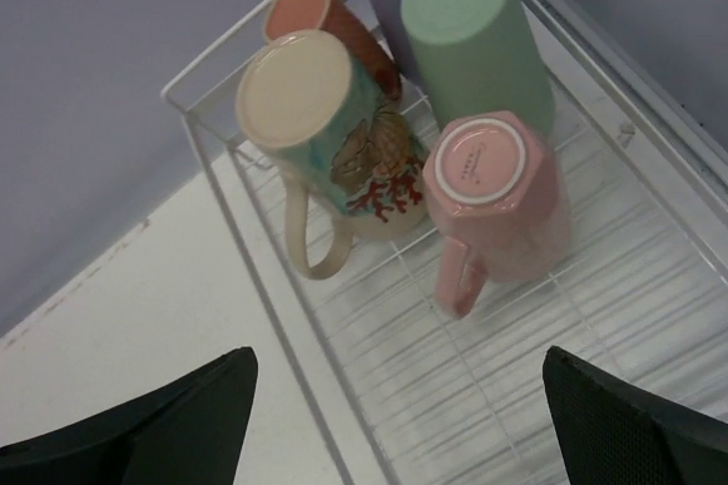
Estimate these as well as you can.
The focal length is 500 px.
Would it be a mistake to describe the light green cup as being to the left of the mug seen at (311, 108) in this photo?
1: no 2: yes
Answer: 2: yes
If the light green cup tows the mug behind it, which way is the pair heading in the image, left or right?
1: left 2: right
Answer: 2: right
